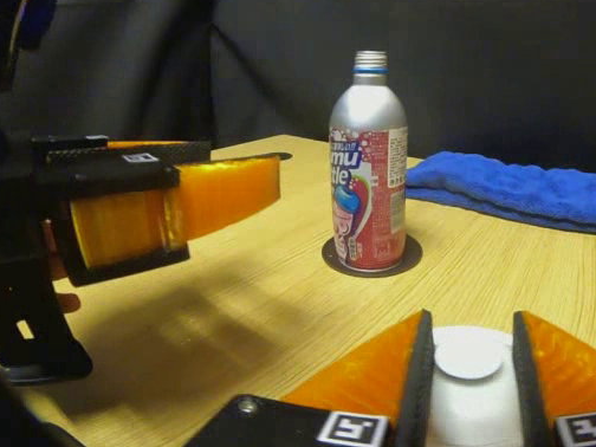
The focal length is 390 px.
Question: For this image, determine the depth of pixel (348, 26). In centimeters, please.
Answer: approx. 60.1cm

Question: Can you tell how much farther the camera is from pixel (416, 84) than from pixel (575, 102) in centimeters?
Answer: approx. 17.6cm

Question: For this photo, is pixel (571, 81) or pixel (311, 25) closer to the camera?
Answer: pixel (571, 81)

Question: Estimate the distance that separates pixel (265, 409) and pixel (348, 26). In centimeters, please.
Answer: approx. 68.8cm

